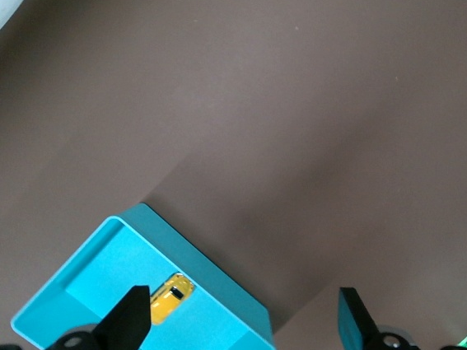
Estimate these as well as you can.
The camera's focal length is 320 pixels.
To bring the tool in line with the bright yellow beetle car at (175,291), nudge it left.
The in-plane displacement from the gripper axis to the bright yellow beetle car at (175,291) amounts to 14 cm left and 17 cm down.
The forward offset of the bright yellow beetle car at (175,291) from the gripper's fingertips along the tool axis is 35 cm.
